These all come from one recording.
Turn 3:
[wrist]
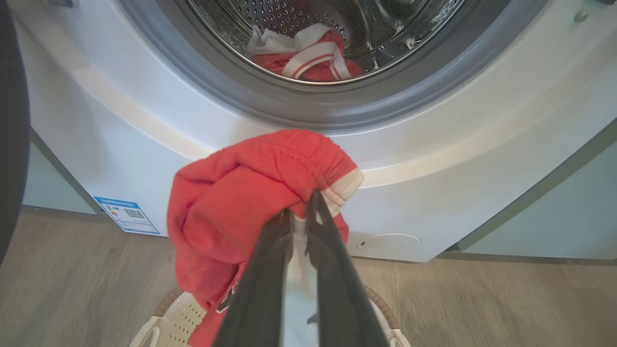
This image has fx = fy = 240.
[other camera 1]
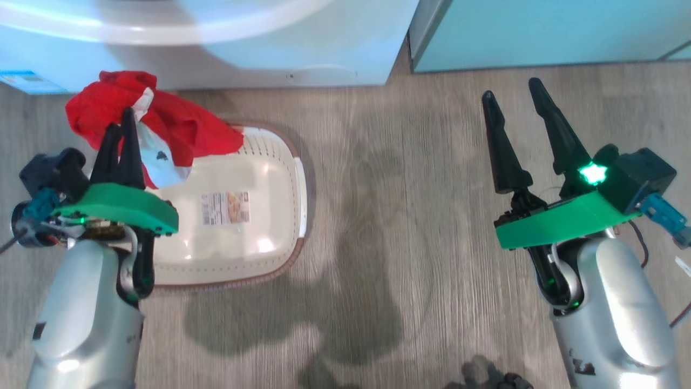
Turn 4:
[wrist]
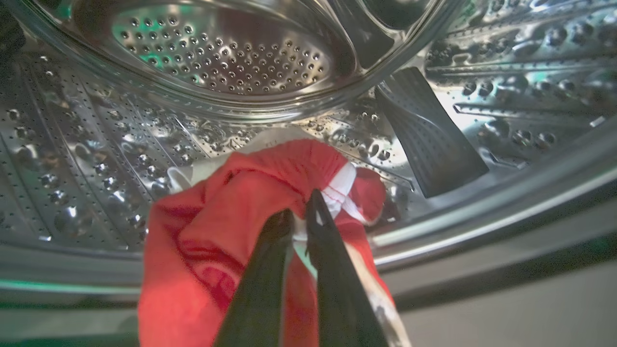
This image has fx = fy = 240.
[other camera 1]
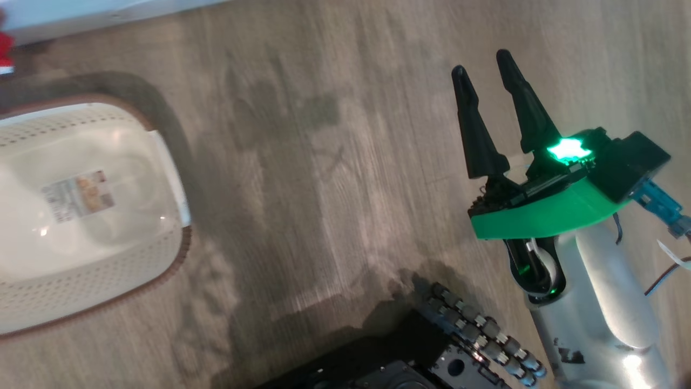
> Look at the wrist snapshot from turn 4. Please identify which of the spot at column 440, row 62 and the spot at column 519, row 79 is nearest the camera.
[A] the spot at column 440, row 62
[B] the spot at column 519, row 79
B
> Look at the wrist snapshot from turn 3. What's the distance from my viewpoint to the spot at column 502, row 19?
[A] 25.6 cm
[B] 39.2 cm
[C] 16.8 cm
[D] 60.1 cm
C
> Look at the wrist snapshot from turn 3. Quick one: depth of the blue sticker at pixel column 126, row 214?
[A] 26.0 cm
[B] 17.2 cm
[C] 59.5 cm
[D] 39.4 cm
D
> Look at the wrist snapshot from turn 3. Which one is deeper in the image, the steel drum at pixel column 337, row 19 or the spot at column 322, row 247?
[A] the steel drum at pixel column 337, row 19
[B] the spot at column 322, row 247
A
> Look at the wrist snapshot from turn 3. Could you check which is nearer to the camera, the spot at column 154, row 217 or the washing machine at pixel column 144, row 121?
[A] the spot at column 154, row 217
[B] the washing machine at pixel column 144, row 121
B
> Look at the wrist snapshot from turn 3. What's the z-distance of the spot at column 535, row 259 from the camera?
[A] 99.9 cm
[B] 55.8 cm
B
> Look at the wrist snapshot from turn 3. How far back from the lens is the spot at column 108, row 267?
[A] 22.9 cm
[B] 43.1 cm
B
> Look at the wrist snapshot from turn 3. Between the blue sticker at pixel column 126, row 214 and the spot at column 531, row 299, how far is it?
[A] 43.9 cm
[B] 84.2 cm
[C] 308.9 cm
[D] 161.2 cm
B
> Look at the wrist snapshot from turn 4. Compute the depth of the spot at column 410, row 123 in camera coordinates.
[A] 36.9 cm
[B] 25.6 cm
B
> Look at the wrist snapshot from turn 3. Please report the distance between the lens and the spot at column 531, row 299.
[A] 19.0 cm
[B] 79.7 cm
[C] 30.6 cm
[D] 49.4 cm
D
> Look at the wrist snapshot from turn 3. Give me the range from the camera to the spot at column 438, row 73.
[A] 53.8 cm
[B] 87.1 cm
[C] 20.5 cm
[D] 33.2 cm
C
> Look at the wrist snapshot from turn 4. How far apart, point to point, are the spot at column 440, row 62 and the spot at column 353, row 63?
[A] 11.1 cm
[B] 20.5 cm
A
